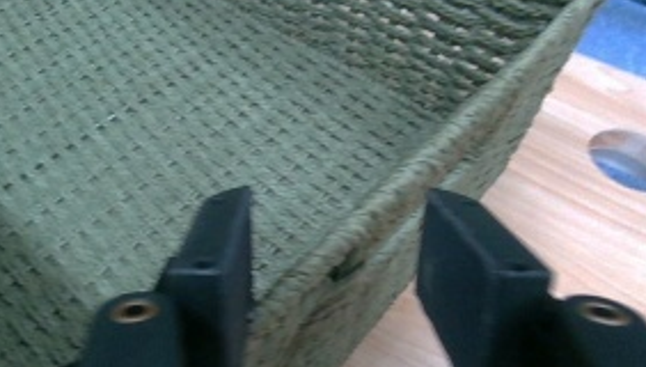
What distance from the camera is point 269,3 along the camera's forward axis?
33.9 cm

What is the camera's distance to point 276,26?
34.3 centimetres

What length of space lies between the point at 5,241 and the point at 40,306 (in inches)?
1.62

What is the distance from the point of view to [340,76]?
0.321 metres

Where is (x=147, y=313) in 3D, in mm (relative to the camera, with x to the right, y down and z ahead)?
(-25, 19, 69)

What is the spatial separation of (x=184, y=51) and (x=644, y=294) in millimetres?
290

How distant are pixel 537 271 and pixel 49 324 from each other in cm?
20.0

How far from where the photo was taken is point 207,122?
0.936 feet

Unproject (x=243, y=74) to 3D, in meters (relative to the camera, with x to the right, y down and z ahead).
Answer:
(-0.050, -0.068, 0.314)

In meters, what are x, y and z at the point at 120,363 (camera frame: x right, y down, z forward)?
(-0.025, 0.022, 0.058)

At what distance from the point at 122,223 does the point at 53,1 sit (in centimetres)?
19.9

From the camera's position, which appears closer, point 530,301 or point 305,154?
point 530,301

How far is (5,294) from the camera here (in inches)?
8.13

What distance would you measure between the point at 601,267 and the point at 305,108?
0.177 meters

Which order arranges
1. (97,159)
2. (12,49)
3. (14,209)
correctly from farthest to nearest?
(12,49) → (97,159) → (14,209)

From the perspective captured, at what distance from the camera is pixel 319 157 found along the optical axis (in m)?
0.279

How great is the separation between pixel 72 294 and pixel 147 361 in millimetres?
178

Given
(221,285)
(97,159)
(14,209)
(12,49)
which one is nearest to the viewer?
(221,285)

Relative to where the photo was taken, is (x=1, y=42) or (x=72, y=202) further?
(x=1, y=42)

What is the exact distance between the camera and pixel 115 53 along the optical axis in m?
0.313

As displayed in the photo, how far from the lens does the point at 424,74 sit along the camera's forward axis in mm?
302

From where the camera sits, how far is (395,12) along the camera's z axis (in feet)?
0.965

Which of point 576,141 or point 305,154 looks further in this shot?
point 576,141
